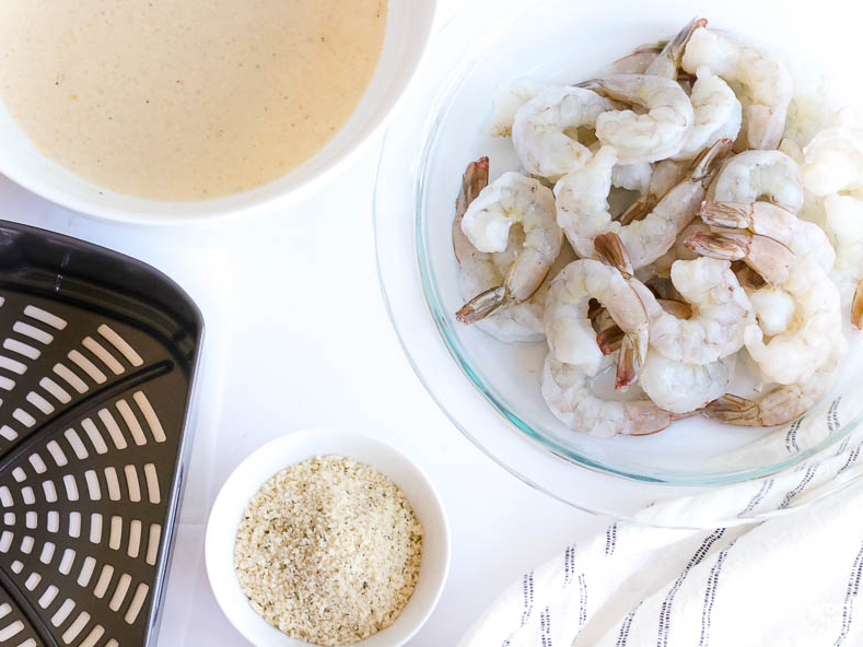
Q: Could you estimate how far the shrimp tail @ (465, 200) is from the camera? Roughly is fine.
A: 544 millimeters
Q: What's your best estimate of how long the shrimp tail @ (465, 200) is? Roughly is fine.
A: 40 millimeters
